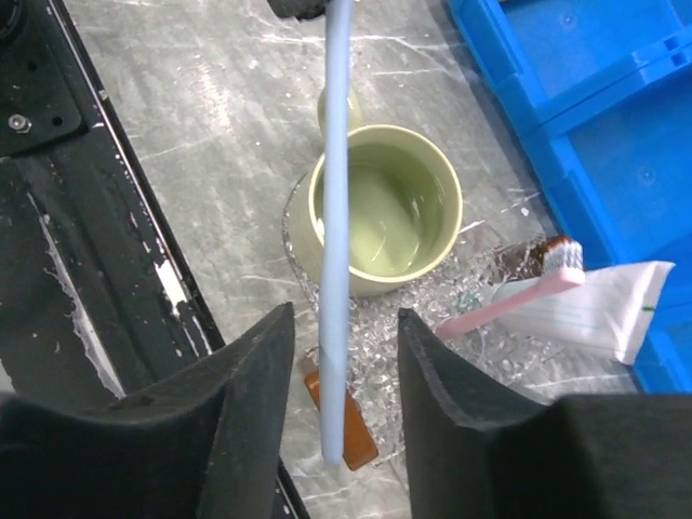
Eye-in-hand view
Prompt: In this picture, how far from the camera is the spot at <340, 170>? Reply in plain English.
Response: 116 millimetres.

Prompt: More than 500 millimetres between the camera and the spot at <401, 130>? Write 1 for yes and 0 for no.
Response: 0

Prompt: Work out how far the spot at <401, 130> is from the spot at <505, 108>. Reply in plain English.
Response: The distance is about 132 millimetres.

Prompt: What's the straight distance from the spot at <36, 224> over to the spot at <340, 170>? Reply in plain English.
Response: That's roughly 280 millimetres.

